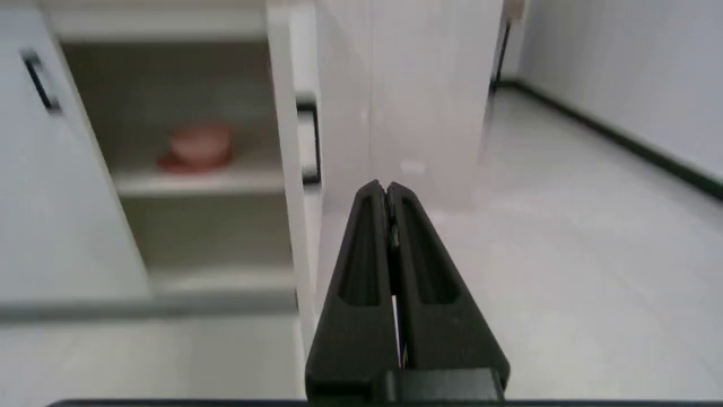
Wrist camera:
From the viewpoint of this photo, the spot at pixel (450, 70) is 1310 millimeters away.
The photo places the spot at pixel (476, 244) at a depth of 1259 millimeters.
The camera depth at the spot at pixel (522, 252) is 1229 millimeters.
The photo places the spot at pixel (80, 338) at a depth of 929 millimeters.
The camera depth at the spot at pixel (249, 274) is 954 millimeters.
Between the spot at pixel (249, 101) and the spot at pixel (574, 354), the one that lies farther from the camera is the spot at pixel (249, 101).
The straight-line distance between the spot at pixel (450, 70) and the spot at pixel (249, 101) is 700 millimeters.
The spot at pixel (522, 252) and the spot at pixel (476, 244) sit about 150 millimeters from each other.
